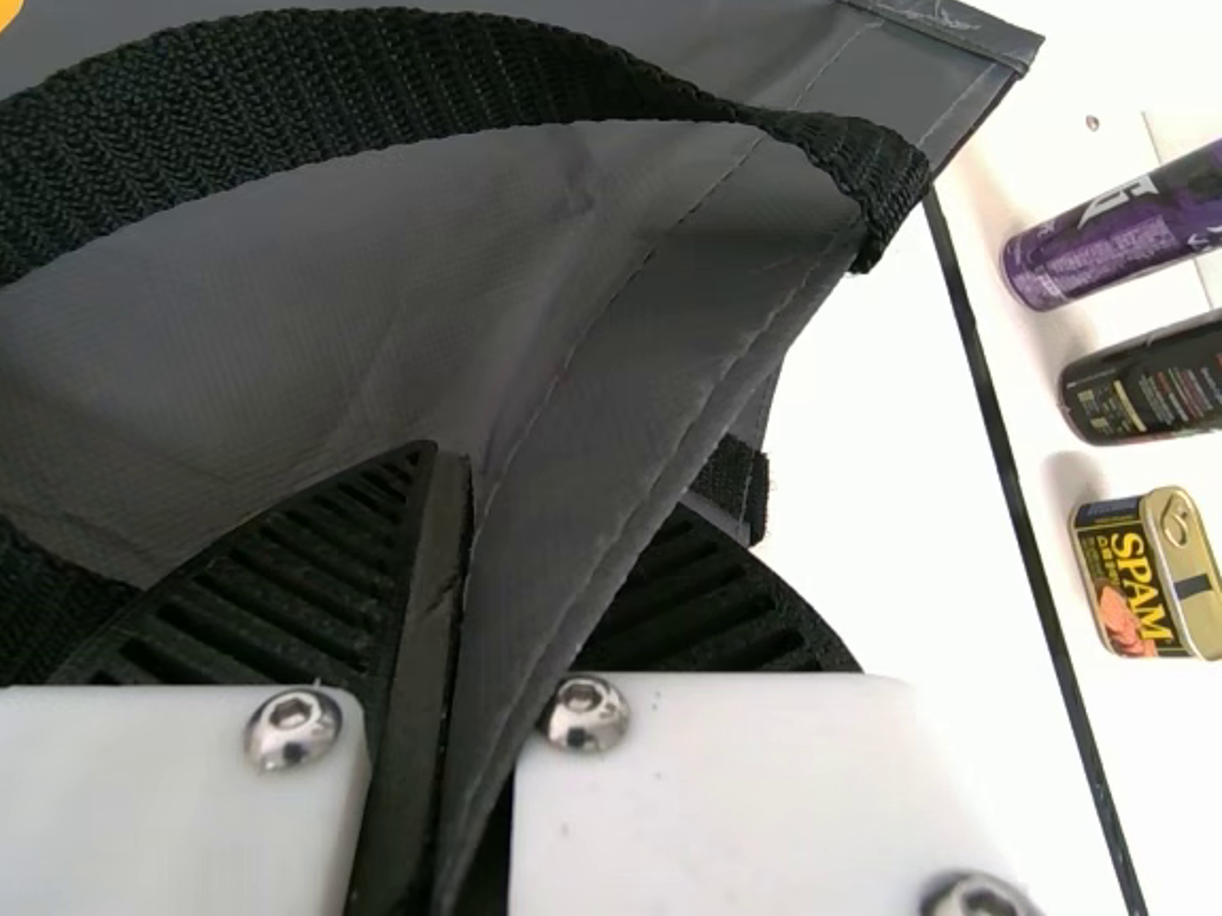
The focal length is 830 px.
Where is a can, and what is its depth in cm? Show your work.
Position in the image: (1144, 553)
Edge pixels: (1131, 497), (1170, 656)
Size in the image = √((1170 − 1131)² + (656 − 497)²) = 164 px
Physical size ≈ 9.2 cm
Distance from the camera = focal length × physical size / size in the image = 830 × 9.2 / 164 = 46.6 cm
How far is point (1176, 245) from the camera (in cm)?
47.2
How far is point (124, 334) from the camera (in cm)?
18.0
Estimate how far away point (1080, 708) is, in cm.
47.8
